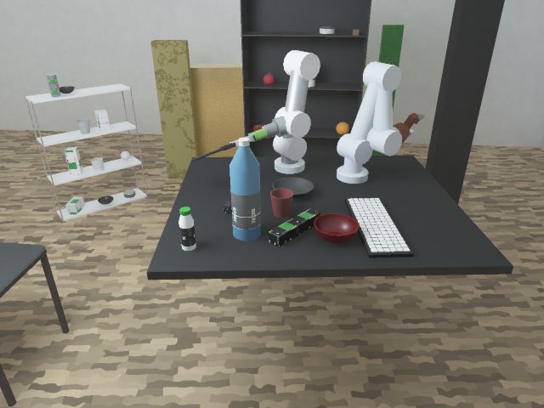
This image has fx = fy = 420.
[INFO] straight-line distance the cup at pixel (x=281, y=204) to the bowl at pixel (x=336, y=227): 0.19 m.
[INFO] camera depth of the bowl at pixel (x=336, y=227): 1.34 m.
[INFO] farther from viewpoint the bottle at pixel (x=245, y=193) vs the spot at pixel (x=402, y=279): The spot at pixel (x=402, y=279).
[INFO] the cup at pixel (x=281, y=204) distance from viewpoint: 1.39 m.
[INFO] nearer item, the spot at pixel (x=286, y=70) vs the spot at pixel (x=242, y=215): The spot at pixel (x=242, y=215).
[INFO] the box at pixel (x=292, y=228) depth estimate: 1.29 m.
